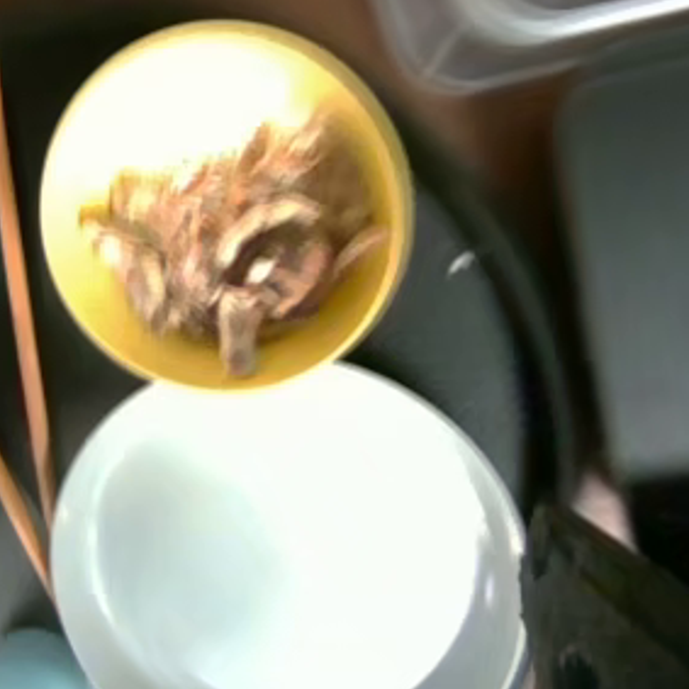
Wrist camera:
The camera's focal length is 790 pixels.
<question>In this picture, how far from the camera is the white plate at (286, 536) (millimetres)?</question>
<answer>319</answer>
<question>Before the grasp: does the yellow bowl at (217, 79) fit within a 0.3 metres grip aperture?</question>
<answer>yes</answer>
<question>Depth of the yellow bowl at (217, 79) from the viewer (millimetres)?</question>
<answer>262</answer>
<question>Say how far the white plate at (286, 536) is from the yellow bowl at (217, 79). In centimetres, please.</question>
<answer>18.4</answer>
